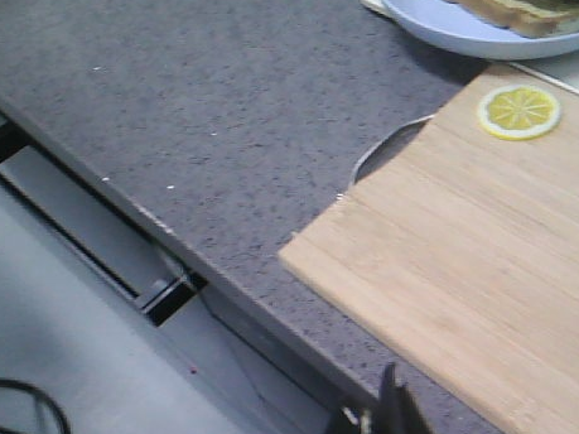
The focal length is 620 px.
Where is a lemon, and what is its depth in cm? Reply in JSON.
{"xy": [515, 112], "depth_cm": 44.8}
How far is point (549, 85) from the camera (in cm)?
46.6
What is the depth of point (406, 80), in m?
0.513
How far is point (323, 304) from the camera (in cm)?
39.5
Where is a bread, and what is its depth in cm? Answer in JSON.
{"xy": [535, 18], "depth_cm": 48.2}
